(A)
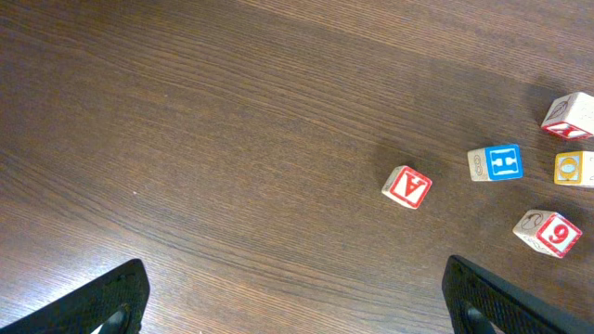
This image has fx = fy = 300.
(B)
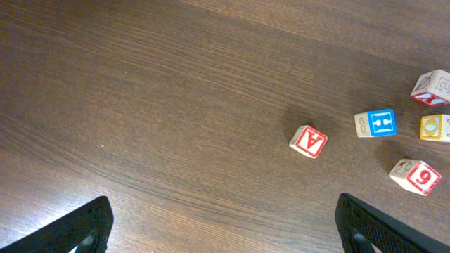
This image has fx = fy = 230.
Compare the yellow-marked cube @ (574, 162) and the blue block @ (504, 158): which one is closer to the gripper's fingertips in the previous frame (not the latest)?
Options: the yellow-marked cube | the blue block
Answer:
the blue block
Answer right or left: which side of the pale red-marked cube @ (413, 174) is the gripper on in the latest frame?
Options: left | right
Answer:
left
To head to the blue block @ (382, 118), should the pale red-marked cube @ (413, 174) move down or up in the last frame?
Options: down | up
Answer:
up
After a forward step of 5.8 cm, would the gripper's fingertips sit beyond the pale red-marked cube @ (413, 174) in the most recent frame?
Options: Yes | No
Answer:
No
